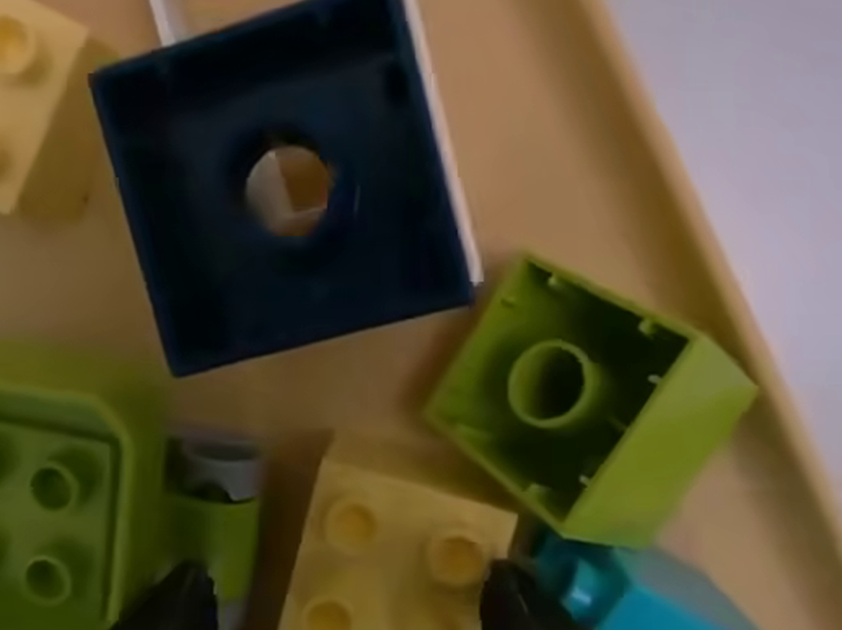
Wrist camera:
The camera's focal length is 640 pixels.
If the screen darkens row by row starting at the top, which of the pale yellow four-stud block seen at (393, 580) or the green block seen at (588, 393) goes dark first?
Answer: the green block
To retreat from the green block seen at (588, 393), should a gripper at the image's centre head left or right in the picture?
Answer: left
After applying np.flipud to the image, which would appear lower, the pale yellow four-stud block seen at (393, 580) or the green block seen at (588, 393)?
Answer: the green block
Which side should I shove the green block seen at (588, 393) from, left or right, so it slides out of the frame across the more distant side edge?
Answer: right
